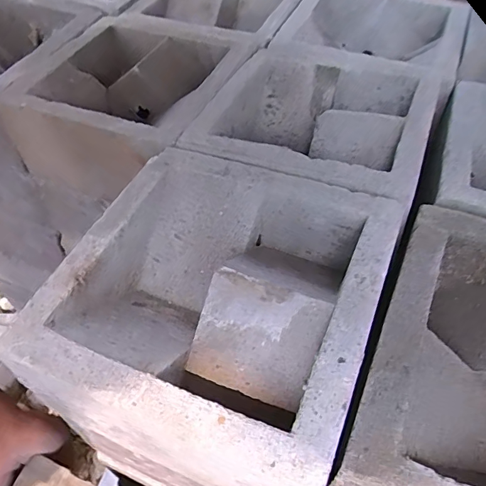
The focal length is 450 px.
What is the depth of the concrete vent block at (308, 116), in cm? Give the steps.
Opposite edges: (180, 136), (414, 196)
Physical size ≈ 23.2 cm
Size in pixels = √((414 - 180)² + (196 - 136)²) = 242 px
Depth = focal length · physical size / size in pixels = 450 · 23.2 / 242 = 43.1 cm
